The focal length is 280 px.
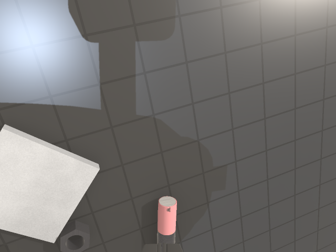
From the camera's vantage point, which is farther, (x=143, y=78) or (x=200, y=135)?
(x=200, y=135)

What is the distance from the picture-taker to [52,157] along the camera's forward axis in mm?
172

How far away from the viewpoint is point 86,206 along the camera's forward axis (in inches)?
7.84

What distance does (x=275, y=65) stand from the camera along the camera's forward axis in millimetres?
212

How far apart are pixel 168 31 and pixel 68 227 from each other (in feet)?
0.490

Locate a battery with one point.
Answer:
[166, 220]

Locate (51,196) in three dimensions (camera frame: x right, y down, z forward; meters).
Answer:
(-0.075, 0.046, 0.180)

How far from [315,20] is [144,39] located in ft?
0.440

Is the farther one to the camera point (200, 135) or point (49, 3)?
point (200, 135)

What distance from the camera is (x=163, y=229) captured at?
212 mm

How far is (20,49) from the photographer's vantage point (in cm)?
15.4

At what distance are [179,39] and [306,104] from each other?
12.7 centimetres

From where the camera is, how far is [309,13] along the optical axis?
0.678 ft

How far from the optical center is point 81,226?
197 mm

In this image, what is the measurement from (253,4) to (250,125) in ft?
0.292

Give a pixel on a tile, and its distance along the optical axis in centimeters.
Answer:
(39,185), 17.5 centimeters

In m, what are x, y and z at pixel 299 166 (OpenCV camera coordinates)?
(0.121, 0.037, 0.256)

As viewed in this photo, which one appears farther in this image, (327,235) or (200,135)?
(327,235)

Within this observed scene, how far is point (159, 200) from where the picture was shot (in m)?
0.212
